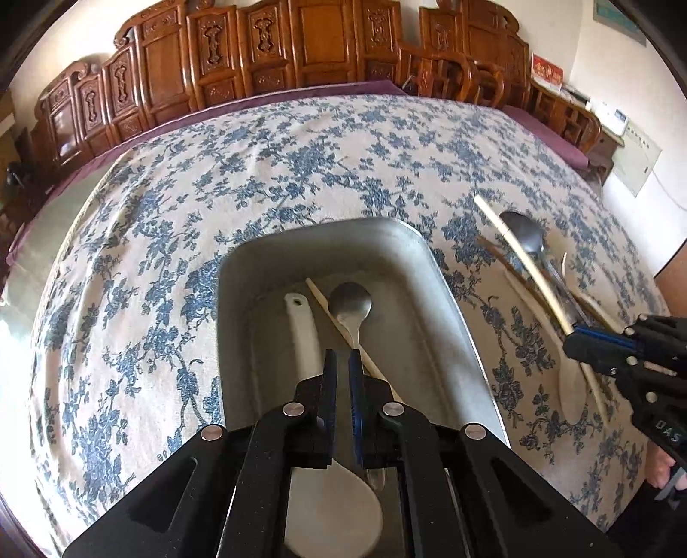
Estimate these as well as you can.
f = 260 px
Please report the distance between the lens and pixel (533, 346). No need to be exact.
about 17 cm

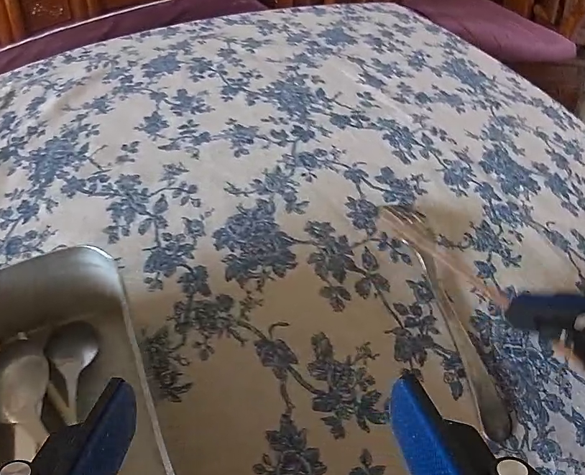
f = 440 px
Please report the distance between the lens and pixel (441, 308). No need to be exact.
about 25 cm

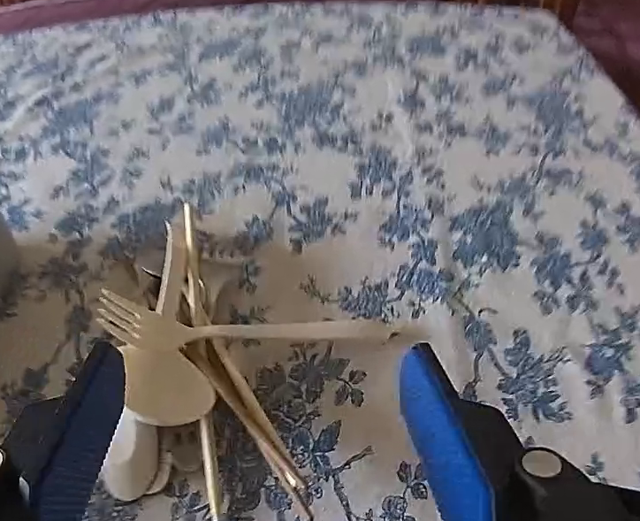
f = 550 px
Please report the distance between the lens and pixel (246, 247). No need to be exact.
about 35 cm

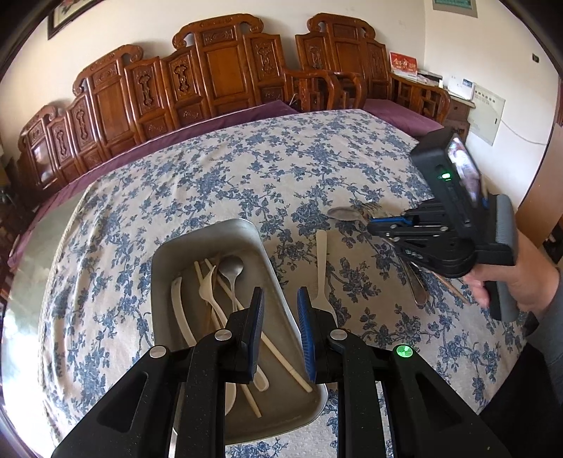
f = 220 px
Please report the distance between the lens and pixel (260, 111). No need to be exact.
about 99 cm

